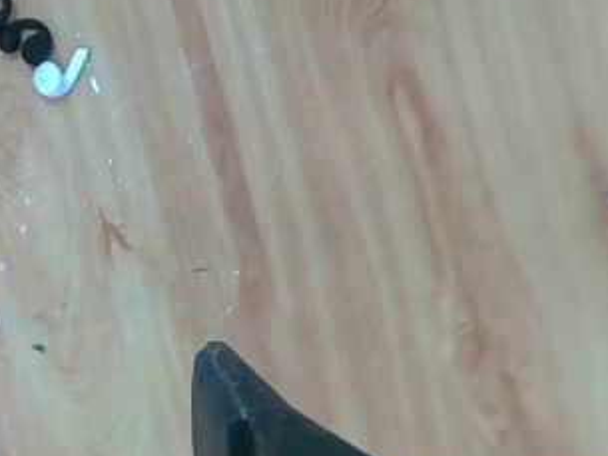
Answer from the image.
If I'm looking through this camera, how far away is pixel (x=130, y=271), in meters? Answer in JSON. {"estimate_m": 0.412}
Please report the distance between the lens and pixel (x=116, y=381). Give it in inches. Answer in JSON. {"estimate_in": 16.0}
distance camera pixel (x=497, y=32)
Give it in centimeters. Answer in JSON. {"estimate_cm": 45.6}
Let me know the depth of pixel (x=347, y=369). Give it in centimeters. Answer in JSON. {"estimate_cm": 43.0}
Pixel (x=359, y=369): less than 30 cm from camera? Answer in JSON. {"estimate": false}
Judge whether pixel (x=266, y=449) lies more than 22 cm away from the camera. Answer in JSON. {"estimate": false}
